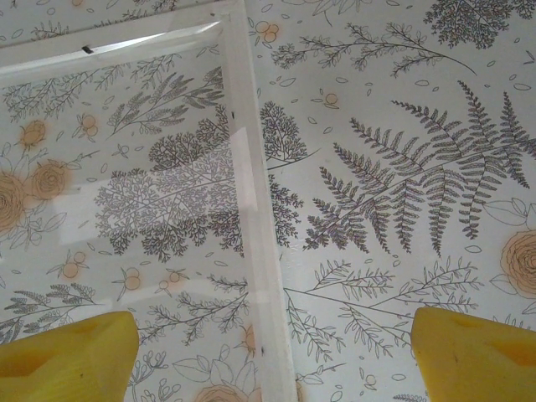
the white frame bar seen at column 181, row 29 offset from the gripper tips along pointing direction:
0.197 meters.
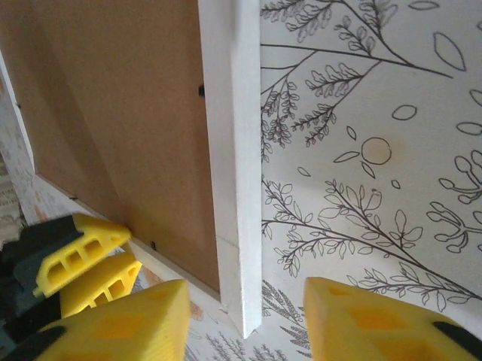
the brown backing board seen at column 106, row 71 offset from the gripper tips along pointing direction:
0.105 meters.
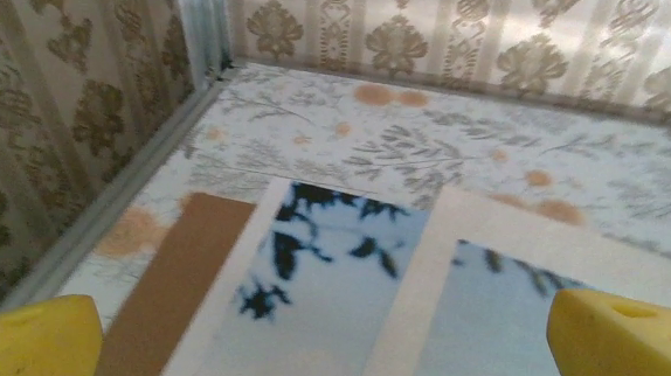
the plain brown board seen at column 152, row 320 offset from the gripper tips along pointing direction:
0.130 meters.
